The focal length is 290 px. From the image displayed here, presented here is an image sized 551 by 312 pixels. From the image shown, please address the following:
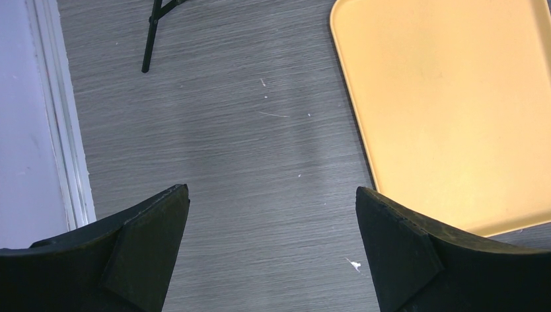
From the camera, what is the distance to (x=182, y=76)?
35.0cm

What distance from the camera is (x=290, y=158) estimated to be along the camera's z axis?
13.52 inches

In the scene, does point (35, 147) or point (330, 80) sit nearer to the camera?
point (330, 80)

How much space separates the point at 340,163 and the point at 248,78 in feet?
0.493

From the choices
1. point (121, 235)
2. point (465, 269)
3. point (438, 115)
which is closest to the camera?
point (465, 269)

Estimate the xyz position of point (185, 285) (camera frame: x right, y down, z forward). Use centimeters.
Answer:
(-11.6, 16.7, 36.4)

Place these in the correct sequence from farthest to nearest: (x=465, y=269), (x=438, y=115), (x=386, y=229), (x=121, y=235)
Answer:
(x=438, y=115)
(x=386, y=229)
(x=121, y=235)
(x=465, y=269)

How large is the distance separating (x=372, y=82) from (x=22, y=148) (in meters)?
0.442

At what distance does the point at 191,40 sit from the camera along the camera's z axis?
1.136 ft

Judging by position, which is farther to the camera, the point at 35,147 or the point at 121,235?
the point at 35,147

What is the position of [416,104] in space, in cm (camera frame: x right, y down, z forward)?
(16.2, -6.0, 32.6)

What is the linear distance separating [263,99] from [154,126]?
141mm

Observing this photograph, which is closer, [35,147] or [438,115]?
[438,115]

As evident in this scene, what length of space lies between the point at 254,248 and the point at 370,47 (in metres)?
0.277

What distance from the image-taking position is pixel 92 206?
370mm

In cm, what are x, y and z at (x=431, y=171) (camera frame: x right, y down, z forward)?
(18.0, 1.8, 32.8)

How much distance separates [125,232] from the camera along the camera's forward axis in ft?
0.288

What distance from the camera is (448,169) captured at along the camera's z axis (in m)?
0.326

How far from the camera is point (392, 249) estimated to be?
10.3cm

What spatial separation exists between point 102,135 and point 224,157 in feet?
0.532

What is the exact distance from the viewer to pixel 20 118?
1.188 feet

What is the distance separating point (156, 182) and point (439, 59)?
0.367 metres

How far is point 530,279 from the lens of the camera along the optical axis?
0.049m
